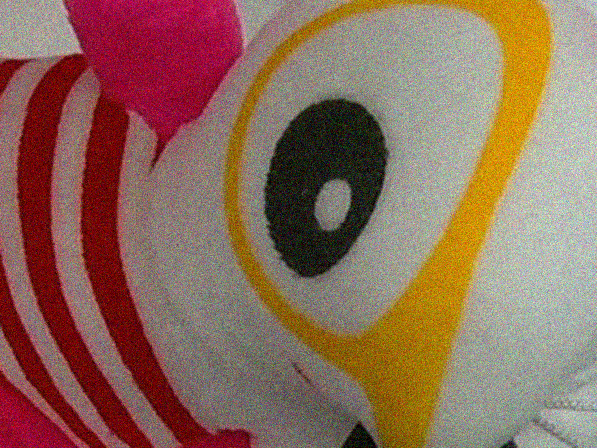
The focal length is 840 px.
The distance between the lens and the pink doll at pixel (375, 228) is 10 centimetres.
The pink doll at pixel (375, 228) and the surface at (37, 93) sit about 8 centimetres from each other.
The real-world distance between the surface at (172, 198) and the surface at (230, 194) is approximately 2 centimetres.
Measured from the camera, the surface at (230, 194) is 12 centimetres away.
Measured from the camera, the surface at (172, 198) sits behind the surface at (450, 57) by 3 centimetres.
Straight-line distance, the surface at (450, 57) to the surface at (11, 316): 9 centimetres.
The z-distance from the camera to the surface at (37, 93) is 16 centimetres.
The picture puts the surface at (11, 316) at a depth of 16 centimetres.
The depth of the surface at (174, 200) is 14 centimetres.
